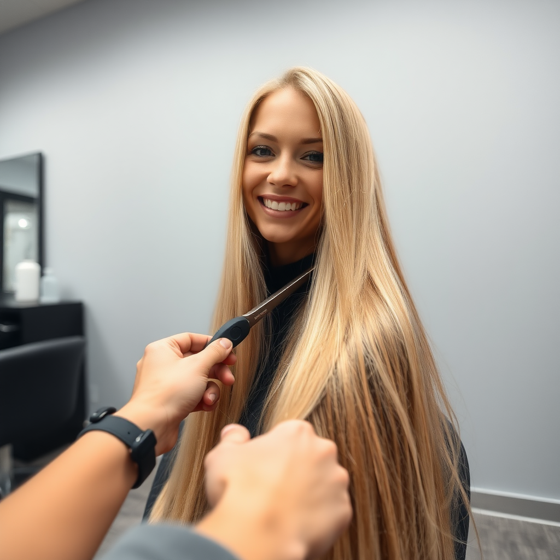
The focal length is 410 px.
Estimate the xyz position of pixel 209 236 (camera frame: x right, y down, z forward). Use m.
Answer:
(-0.40, -0.24, 2.27)

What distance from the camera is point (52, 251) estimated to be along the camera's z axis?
276 cm

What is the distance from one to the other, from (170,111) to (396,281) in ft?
6.63

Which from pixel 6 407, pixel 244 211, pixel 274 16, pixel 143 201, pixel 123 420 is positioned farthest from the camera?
pixel 143 201

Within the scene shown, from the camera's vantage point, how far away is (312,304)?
775 mm

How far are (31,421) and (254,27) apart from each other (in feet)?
7.00

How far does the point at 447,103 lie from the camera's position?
1.76 meters

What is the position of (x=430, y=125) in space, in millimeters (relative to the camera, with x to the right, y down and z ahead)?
(662, -681, 1789)

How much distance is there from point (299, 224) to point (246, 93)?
1.51 metres

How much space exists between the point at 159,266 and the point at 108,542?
54.4 inches

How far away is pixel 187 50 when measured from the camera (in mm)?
2250

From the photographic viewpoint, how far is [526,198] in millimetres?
1685

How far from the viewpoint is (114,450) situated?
48 centimetres

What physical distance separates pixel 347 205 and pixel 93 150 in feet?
7.58

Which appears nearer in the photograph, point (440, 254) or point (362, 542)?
point (362, 542)

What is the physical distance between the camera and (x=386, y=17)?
183cm

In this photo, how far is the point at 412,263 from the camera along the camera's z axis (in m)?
1.86

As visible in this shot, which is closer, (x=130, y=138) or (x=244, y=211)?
(x=244, y=211)

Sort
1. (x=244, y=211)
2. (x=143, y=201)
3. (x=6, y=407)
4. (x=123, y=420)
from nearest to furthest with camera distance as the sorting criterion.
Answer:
(x=123, y=420) < (x=244, y=211) < (x=6, y=407) < (x=143, y=201)

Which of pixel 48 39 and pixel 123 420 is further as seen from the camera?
pixel 48 39

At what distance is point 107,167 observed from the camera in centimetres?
254

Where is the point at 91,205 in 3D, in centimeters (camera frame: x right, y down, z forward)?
(-121, -47, 260)

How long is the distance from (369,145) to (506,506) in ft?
5.81
